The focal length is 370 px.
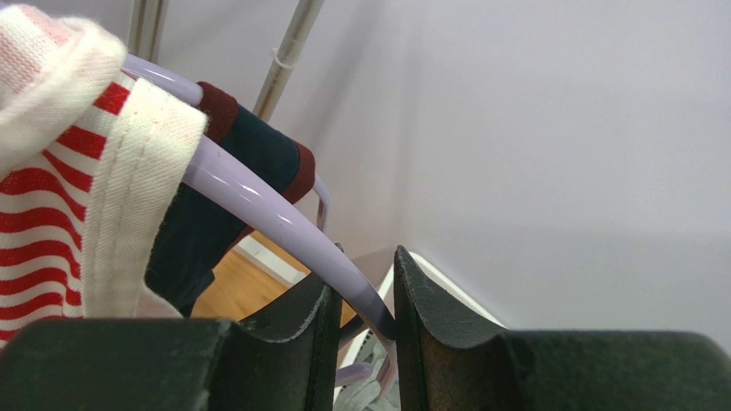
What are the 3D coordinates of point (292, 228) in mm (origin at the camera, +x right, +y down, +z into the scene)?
(-19, 5, 90)

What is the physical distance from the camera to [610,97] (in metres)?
0.41

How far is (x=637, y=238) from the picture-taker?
1.590ft

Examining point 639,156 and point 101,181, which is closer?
point 101,181

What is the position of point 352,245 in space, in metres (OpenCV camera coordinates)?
(-0.034, 0.067, 0.679)

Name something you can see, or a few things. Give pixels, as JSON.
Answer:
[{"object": "hanger", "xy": [257, 206]}]

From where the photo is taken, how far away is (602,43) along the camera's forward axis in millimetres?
389

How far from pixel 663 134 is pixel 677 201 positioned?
0.09m

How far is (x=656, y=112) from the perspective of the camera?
0.41 meters

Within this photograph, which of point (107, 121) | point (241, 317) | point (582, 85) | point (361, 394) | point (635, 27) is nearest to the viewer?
point (107, 121)

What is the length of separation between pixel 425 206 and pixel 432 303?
493 mm

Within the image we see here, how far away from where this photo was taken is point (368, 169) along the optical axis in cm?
57.8

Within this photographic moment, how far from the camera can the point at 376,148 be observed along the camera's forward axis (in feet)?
1.81

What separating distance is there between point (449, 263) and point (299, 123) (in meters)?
0.33

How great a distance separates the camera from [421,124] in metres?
0.51

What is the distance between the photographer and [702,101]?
386 millimetres

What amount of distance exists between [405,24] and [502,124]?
0.17 m

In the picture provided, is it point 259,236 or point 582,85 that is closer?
point 582,85
